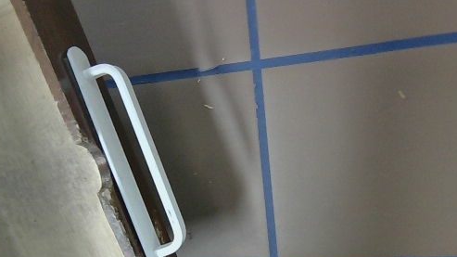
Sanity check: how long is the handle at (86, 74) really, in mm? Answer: Roughly 163 mm.
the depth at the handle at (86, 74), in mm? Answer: I'd say 337 mm.
